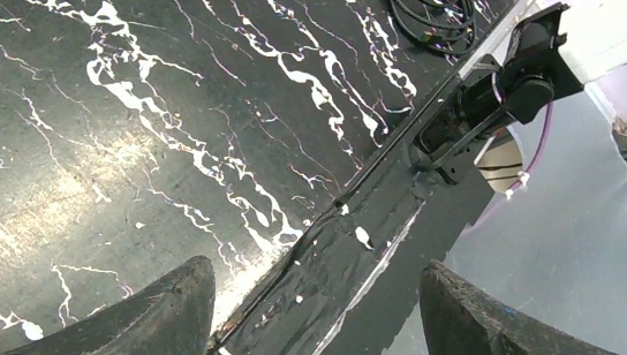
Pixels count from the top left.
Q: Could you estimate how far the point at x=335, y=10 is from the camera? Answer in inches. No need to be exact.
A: Depth: 21 in.
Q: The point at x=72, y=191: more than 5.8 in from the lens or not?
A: yep
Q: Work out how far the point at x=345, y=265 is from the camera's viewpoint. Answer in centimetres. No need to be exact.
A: Depth: 45 cm.
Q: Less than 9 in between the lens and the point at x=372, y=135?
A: nope
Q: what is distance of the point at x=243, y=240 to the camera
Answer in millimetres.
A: Somewhere near 407 mm.
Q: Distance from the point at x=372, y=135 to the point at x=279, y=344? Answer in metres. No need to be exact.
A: Approximately 0.23 m.
